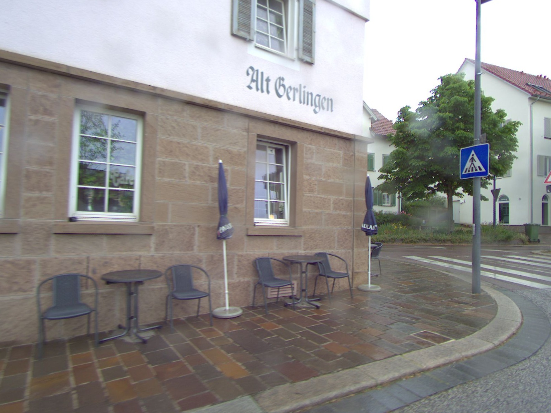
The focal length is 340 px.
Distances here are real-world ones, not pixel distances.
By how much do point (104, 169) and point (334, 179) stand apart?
156 inches

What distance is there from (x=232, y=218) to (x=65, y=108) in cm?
258

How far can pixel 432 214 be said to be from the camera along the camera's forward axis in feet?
104

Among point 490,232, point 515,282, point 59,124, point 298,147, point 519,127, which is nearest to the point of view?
point 59,124

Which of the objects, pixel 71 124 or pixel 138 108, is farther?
pixel 138 108

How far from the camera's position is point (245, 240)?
539 cm

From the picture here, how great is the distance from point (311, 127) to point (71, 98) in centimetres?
374

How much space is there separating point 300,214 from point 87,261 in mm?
3401

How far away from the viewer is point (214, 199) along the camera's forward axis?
16.7 ft

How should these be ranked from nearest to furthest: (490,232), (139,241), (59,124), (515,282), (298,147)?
(59,124) → (139,241) → (298,147) → (515,282) → (490,232)

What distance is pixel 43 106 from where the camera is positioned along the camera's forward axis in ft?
12.9

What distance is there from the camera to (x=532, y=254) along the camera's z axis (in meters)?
12.7

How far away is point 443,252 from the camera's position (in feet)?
43.3

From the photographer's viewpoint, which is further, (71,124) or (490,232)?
(490,232)

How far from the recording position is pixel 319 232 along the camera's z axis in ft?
20.5

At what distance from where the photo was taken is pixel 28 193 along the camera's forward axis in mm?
3820

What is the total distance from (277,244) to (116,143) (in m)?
2.86

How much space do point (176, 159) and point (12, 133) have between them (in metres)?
1.85

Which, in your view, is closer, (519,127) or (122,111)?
(122,111)

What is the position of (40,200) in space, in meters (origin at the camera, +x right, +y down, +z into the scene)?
(-2.70, -0.07, 3.88)

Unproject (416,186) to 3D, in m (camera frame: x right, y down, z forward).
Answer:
(8.19, -1.11, 19.84)

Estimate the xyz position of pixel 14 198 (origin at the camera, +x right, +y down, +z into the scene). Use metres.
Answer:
(-2.92, -0.09, 3.76)

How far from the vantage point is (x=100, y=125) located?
460 centimetres
